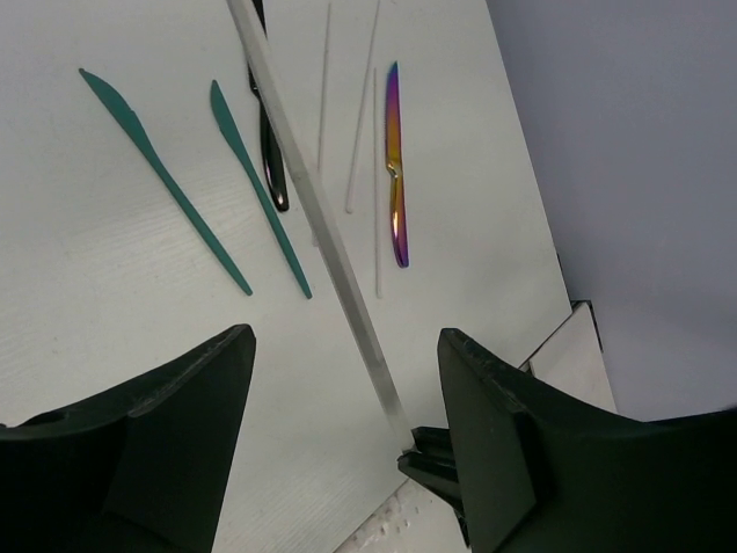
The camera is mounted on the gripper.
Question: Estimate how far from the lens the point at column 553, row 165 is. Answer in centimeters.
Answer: 67.1 centimeters

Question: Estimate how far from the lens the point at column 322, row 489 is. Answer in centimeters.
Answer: 38.8 centimeters

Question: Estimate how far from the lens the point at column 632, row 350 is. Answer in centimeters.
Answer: 70.2 centimeters

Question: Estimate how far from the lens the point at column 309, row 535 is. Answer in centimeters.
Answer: 37.7 centimeters

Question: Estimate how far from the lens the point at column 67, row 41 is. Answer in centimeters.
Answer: 28.9 centimeters

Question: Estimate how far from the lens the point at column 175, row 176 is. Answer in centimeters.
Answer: 32.7 centimeters

